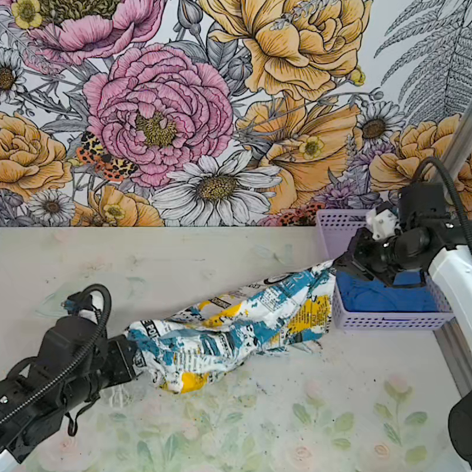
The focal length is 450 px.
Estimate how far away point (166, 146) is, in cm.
107.3
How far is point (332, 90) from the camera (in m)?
0.973
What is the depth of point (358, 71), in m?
0.940
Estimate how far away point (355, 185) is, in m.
1.166
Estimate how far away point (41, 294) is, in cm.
110.6
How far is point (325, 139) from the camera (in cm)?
106.2
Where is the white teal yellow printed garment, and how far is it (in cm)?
(186, 349), 76.8 cm
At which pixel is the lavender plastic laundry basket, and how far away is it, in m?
(339, 228), 1.207 m
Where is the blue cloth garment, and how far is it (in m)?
(364, 293), 1.054 m
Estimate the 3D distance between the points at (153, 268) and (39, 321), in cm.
30.9
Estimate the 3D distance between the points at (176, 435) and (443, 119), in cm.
92.3
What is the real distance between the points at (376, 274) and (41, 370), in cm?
55.4
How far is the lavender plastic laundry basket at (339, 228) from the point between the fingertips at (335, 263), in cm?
39.5
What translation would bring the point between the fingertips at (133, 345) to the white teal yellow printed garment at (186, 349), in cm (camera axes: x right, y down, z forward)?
8.7, 1.1, 2.7
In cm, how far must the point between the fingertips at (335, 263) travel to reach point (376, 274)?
10.4
